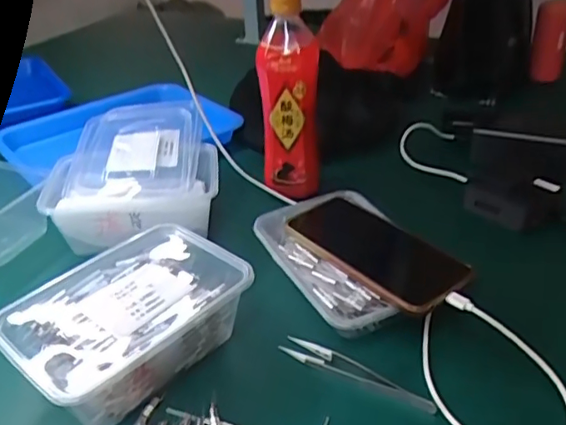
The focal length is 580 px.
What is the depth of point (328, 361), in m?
0.429
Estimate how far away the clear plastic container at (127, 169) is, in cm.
63.1
